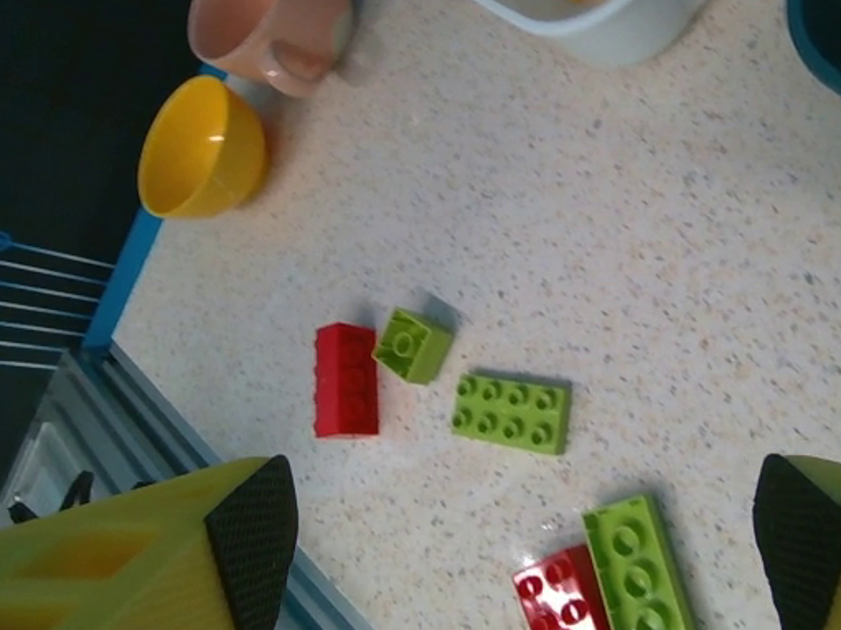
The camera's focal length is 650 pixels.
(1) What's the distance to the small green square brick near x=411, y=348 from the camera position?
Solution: about 0.351 metres
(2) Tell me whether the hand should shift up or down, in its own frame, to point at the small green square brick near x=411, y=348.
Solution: down
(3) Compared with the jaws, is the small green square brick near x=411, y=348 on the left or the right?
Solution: left
